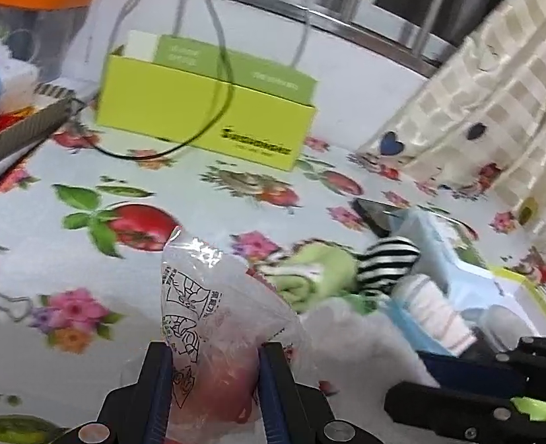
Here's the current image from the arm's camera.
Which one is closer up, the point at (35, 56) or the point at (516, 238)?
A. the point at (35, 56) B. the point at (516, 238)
A.

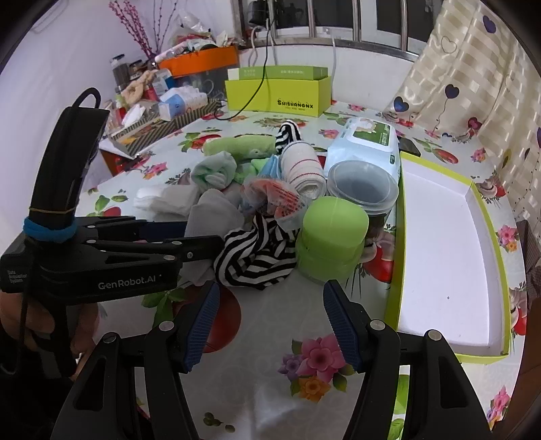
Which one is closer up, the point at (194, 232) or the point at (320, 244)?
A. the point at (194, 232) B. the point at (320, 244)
B.

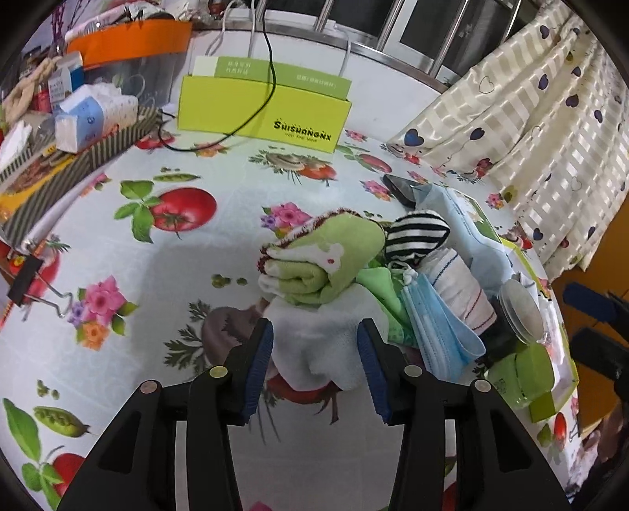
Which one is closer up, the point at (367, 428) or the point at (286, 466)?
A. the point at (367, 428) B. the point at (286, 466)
B.

